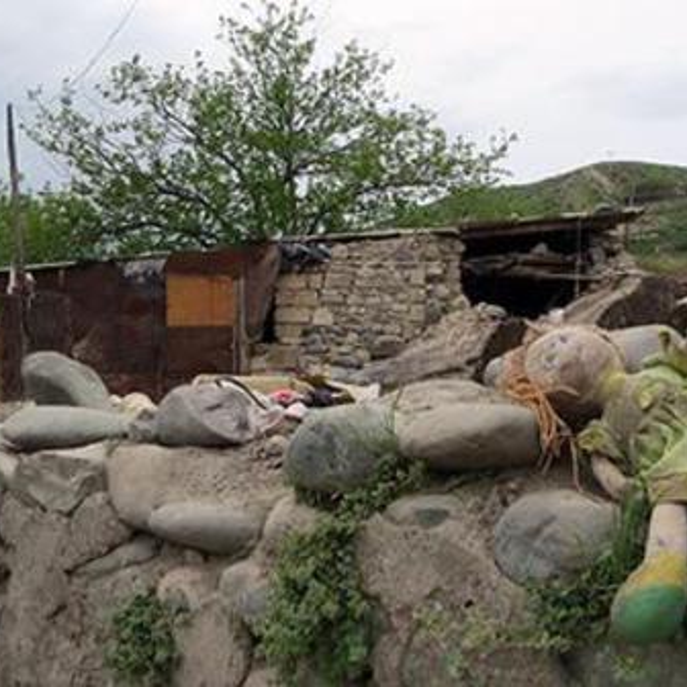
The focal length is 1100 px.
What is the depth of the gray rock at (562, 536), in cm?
207.8
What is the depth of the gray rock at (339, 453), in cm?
258.6
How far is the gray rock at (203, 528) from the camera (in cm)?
281.6
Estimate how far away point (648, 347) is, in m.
2.681
